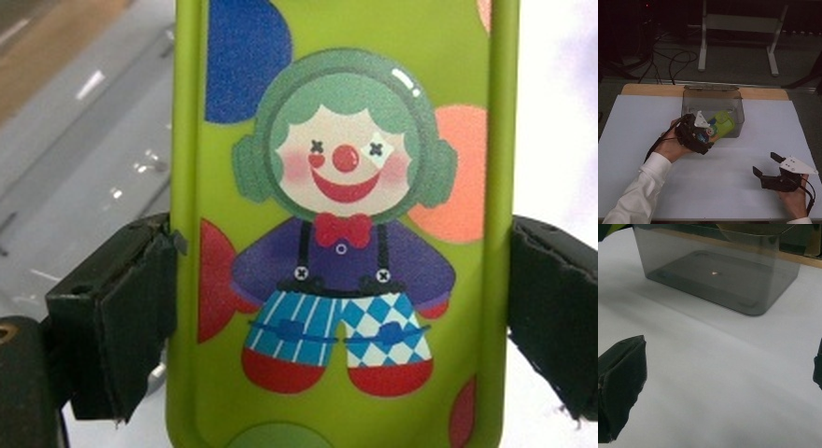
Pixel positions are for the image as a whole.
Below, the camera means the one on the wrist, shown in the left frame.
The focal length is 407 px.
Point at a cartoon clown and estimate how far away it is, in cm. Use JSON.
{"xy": [346, 225], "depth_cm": 8.3}
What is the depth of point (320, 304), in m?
0.083
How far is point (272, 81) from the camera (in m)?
0.082
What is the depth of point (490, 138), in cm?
8.2
